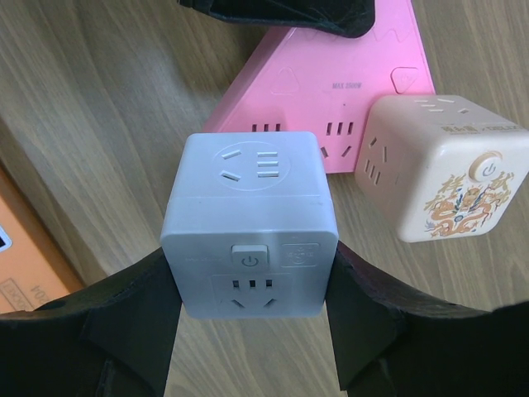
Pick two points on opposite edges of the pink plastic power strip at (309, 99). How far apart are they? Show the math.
Actual size ≈ 12.4 cm
Opposite edges: (204, 128), (428, 68)
Size in the image = √((428 - 204)² + (128 - 68)²) = 232 px
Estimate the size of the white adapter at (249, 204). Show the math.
Actual size ≈ 7.7 cm
Opposite edges: (249, 132), (249, 317)
Size in the image = 317 - 132 = 185 px
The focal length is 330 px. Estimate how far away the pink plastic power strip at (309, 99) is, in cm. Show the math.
Depth = focal length × actual size / size in the image = 330 × 12.4 / 232 = 17.6 cm
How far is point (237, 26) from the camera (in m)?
0.198
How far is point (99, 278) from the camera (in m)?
0.205
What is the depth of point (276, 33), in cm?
15.8
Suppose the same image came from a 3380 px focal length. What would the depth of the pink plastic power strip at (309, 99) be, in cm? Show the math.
Depth = focal length × actual size / size in the image = 3380 × 12.4 / 232 = 180.7 cm
